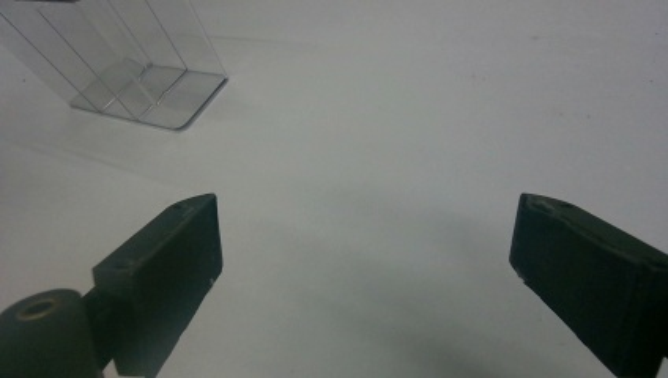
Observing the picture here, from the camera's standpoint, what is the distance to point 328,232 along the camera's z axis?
0.16 meters

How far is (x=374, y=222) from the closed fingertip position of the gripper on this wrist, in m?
0.05

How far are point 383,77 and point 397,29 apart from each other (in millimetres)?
55

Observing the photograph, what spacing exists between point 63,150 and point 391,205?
0.24 metres

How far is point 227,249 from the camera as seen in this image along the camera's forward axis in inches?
6.66

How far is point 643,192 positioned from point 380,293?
0.12 m

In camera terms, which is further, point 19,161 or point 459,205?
point 19,161

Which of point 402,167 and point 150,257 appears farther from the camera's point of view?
point 402,167

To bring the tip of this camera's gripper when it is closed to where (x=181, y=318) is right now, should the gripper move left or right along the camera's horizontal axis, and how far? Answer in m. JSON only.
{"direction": "left", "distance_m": 0.043}

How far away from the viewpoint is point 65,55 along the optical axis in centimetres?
21.3

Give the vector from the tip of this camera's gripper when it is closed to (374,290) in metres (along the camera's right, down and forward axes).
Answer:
(0.008, 0.036, 0.031)

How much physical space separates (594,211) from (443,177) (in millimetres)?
64

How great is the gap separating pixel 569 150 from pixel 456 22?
0.418 feet

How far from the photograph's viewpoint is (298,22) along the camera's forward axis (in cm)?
28.3

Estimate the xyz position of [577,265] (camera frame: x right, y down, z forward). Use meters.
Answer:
(0.051, 0.016, 0.071)

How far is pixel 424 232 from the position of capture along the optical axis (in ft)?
0.51

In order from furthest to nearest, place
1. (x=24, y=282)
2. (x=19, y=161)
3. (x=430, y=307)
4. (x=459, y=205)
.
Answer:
(x=19, y=161) > (x=24, y=282) > (x=459, y=205) > (x=430, y=307)

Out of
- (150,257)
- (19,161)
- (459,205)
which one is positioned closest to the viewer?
(150,257)

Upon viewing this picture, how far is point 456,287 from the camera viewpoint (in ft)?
0.45

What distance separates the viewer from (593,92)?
0.594 feet

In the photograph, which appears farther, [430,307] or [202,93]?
[202,93]

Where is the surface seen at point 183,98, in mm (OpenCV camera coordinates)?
(-110, -66, 250)

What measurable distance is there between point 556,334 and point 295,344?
0.10 metres

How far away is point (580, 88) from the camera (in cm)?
18.4

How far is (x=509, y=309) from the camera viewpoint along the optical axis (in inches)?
5.10

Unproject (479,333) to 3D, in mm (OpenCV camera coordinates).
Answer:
(55, 54, 127)

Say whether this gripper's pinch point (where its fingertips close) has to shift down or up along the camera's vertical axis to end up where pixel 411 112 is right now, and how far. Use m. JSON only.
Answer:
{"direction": "up", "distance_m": 0.051}
